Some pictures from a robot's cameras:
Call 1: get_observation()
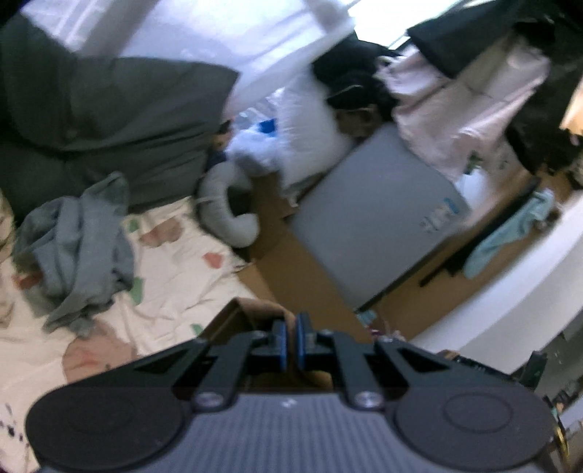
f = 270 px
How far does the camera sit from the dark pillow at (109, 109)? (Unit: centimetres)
About 43.4 cm.

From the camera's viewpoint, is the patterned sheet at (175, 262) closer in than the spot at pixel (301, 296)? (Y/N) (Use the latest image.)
Y.

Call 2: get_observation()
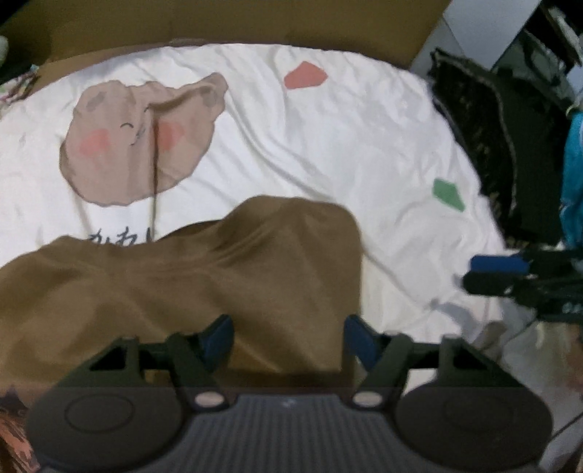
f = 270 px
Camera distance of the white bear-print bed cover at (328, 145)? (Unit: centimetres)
About 26.7 cm.

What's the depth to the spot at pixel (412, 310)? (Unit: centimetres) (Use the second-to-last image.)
About 109.3 cm.

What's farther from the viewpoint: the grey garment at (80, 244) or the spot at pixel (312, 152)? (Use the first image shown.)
The spot at pixel (312, 152).

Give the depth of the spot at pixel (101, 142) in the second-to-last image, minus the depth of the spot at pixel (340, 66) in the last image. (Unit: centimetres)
14.5 cm.

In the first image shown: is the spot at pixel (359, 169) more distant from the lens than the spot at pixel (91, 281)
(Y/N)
Y.

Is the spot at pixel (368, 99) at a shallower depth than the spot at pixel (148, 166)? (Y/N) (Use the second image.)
N.

